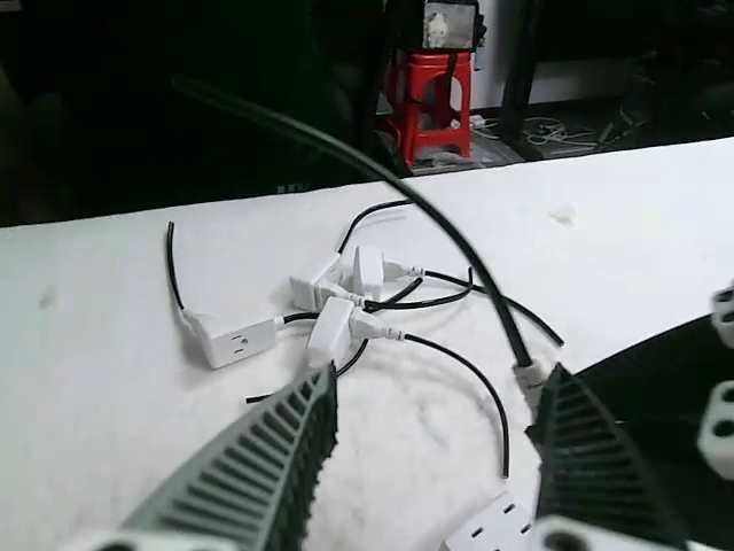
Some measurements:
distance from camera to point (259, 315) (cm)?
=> It's 33.8 centimetres away.
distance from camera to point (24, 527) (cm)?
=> It's 25.3 centimetres away.
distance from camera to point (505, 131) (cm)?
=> It's 190.6 centimetres away.
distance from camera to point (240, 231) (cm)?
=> It's 43.3 centimetres away.
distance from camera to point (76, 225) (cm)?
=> It's 42.6 centimetres away.
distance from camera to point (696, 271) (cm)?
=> It's 41.2 centimetres away.
